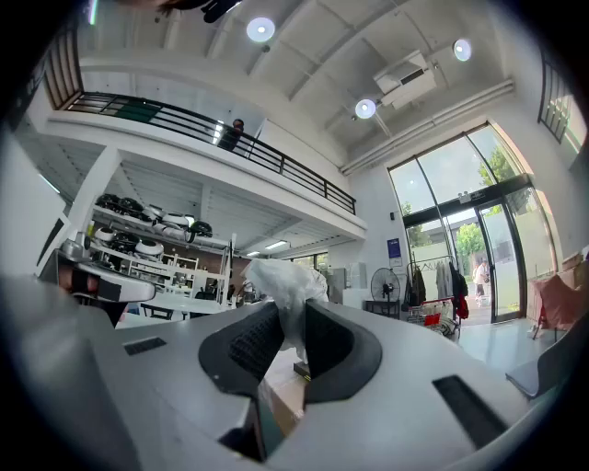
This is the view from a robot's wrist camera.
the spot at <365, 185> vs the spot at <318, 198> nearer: The spot at <318, 198>
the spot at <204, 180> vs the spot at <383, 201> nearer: The spot at <204, 180>
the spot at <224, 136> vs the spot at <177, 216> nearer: The spot at <177, 216>
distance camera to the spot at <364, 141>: 4.03 m
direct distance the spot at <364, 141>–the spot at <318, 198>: 3.45 m
